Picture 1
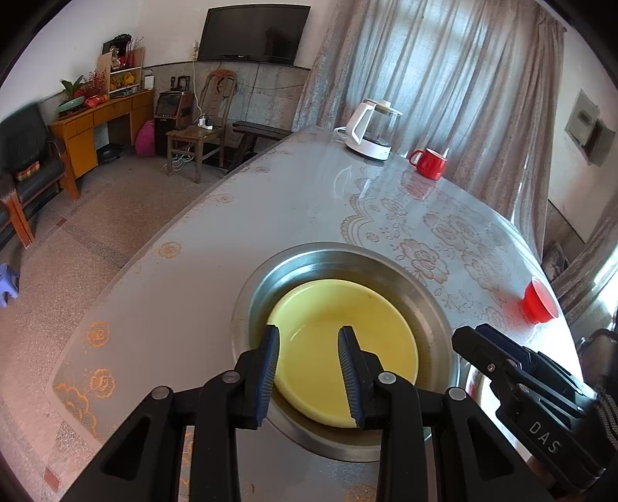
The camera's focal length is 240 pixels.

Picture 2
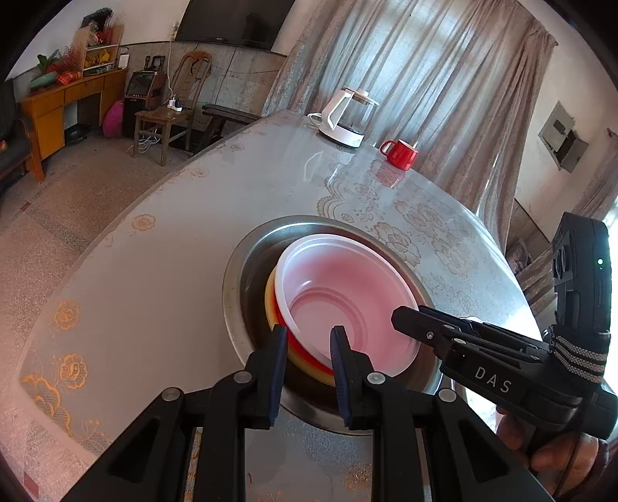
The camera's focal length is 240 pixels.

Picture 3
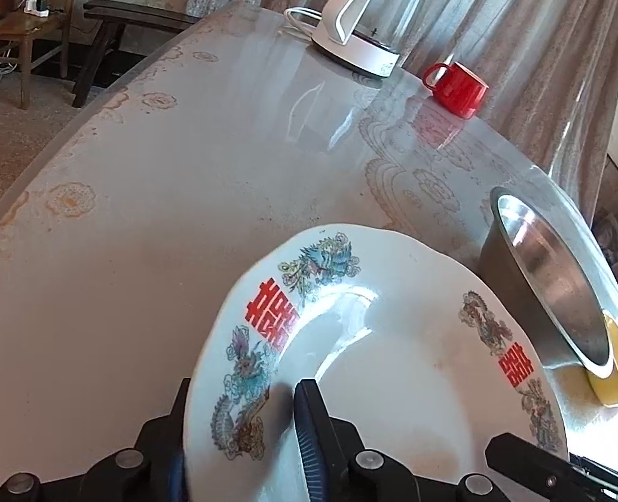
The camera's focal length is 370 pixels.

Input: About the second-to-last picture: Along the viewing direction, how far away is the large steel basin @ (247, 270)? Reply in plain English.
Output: That's 145 millimeters.
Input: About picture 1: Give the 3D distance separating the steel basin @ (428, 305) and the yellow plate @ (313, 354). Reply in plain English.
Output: Around 113 millimeters.
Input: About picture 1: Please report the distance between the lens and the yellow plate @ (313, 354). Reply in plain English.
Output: 184 millimeters or so.
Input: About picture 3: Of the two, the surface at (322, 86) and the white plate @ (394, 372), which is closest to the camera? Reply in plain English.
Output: The white plate @ (394, 372).
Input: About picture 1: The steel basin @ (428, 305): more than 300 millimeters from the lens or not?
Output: No
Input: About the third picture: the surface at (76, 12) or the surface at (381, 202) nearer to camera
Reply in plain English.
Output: The surface at (381, 202), I think.
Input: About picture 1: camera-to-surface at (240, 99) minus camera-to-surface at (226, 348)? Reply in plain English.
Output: The gap is 1499 millimeters.
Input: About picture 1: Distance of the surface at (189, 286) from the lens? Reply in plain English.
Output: It's about 207 millimeters away.
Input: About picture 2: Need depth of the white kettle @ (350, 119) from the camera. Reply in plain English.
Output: Its depth is about 560 millimeters.
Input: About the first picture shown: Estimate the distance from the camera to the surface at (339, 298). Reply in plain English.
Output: Around 197 millimeters.
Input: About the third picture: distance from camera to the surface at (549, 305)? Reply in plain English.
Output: Somewhere near 289 millimeters.
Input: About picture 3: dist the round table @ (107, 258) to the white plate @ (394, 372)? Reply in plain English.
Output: roughly 140 millimeters
